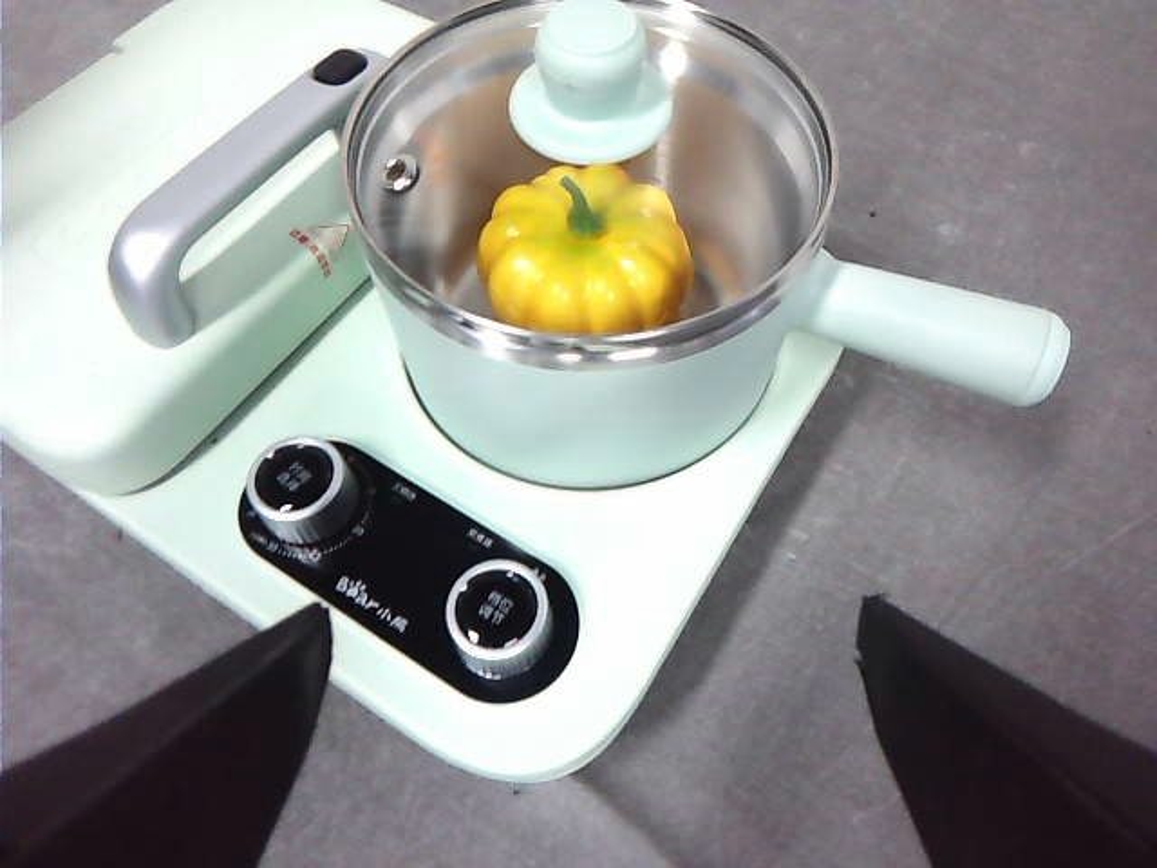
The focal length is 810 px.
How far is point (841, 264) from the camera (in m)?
0.271
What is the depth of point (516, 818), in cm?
29.6
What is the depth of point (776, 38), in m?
0.525
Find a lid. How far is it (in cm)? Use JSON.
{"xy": [590, 82], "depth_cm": 22.4}
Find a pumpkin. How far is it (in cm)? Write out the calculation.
Pixel: (586, 252)
Opposite edges: (476, 249), (691, 249)
Apparent size = 691 - 476 = 215 px
Real size ≈ 8.0 cm
Depth = focal length * real size / apparent size = 810 * 8.0 / 215 = 30.1 cm
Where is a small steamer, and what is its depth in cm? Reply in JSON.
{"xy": [597, 389], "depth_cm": 24.1}
